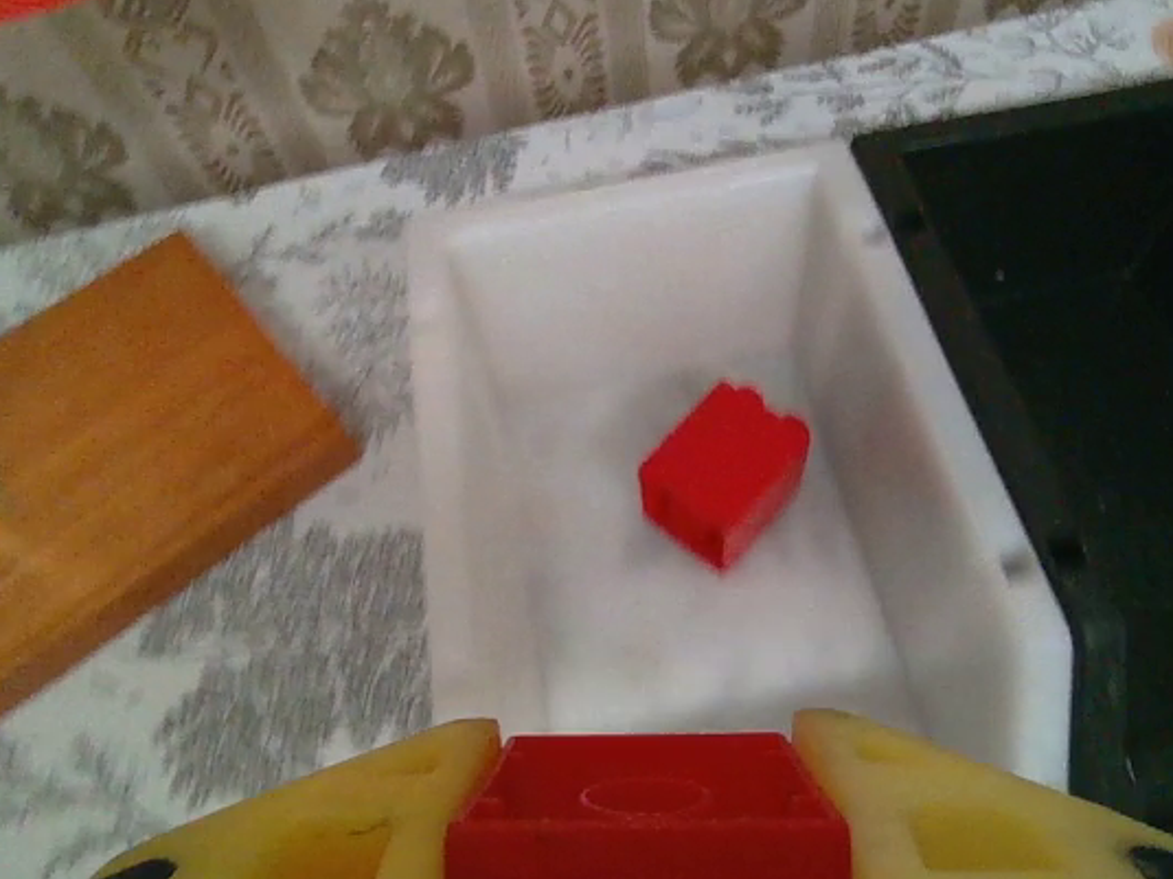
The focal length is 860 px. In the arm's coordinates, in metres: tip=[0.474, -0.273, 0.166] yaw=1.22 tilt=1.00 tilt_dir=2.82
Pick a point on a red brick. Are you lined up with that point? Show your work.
Red brick: at (647, 869)
Where the gripper would land, going straight down: (648, 760)
Error right in the image ≈ 0.001 m
Error up in the image ≈ -0.014 m
Image right, in the arm's axes = (cos(yaw), sin(yaw)) = (cos(1.22), sin(1.22)) = (0.344, 0.939)
Image up, in the arm's axes = (-sin(yaw), cos(yaw)) = (-0.939, 0.344)
Move = error right × image right + error up × image up = 0.001 × (0.344, 0.939) + (-0.014) × (-0.939, 0.344) = (0.013, -0.004) m
New position = tip + move = (0.474, -0.273) + (0.013, -0.004) = (0.487, -0.277) m
Length of the move = √(0.013² + (-0.004)²) = 0.014 m
Lined up (within 0.02 m)? 0.014 < 0.02, so yes
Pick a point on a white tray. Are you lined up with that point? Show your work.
White tray: at (472, 470)
Where the gripper would land, going straight down: (648, 760)
Error right in the image ≈ -0.042 m
Error up in the image ≈ 0.080 m
Image right, in the arm's axes = (cos(yaw), sin(yaw)) = (cos(1.22), sin(1.22)) = (0.344, 0.939)
Image up, in the arm's axes = (-sin(yaw), cos(yaw)) = (-0.939, 0.344)
Move = error right × image right + error up × image up = -0.042 × (0.344, 0.939) + 0.080 × (-0.939, 0.344) = (-0.090, -0.012) m
New position = tip + move = (0.474, -0.273) + (-0.090, -0.012) = (0.384, -0.285) m
Length of the move = √((-0.090)² + (-0.012)²) = 0.091 m
Lined up (within 0.02 m)? 0.091 ≥ 0.02, so no
